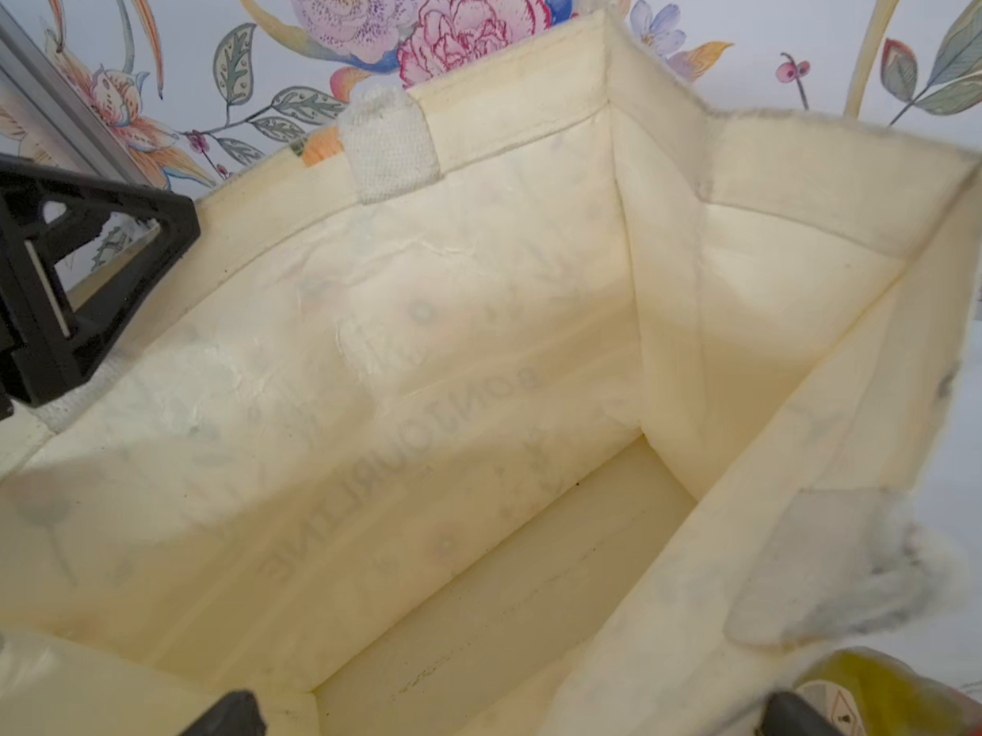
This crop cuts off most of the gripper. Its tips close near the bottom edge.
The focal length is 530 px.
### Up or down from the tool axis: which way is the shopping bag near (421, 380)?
down

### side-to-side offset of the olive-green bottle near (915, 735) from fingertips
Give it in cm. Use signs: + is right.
14.5

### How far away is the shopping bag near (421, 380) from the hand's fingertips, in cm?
21.8

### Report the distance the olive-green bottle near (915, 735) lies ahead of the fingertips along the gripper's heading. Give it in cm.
6.2

